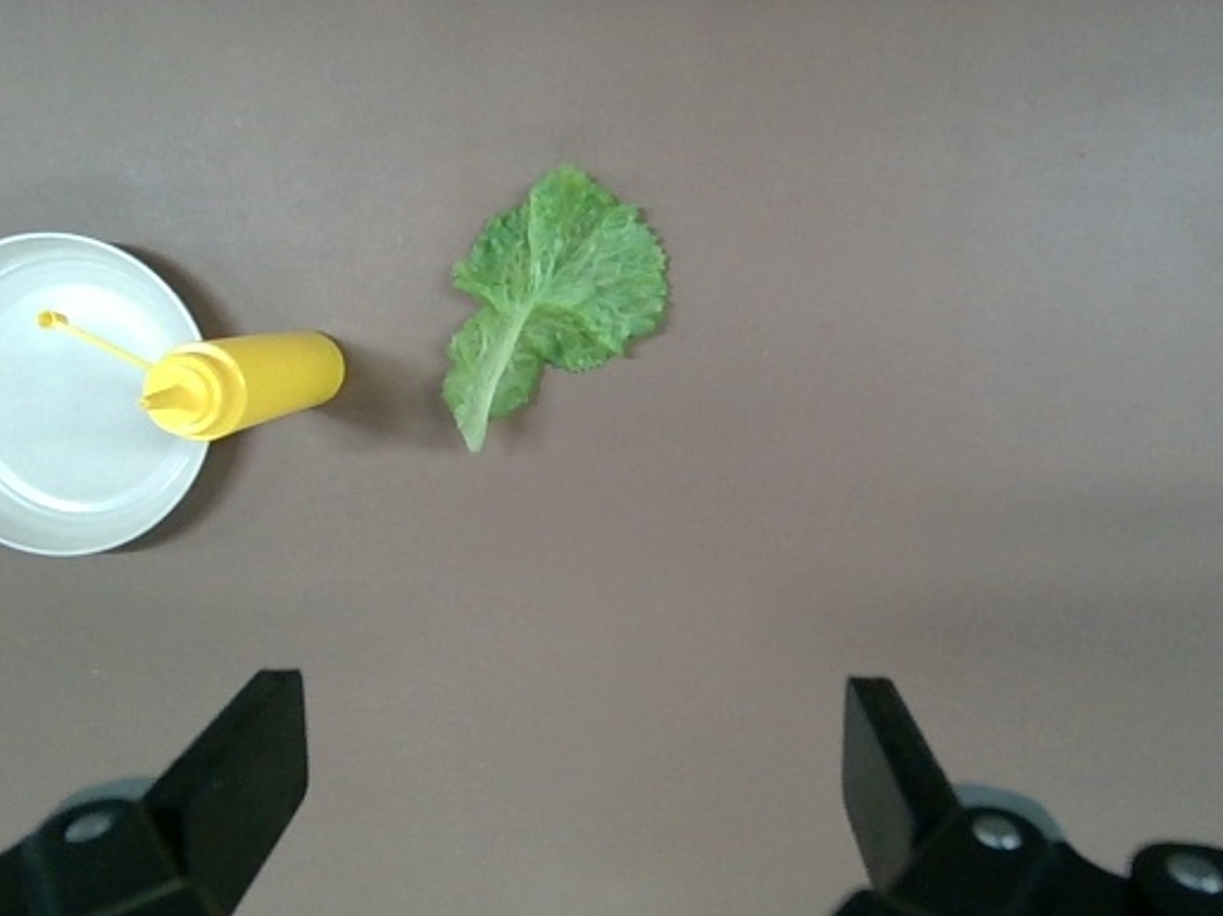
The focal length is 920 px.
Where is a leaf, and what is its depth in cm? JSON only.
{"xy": [567, 277], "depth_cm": 54.9}
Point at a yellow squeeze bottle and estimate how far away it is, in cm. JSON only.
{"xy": [212, 389], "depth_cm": 42.7}
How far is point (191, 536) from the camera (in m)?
0.585
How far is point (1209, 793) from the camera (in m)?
0.569
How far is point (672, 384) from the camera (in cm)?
56.7
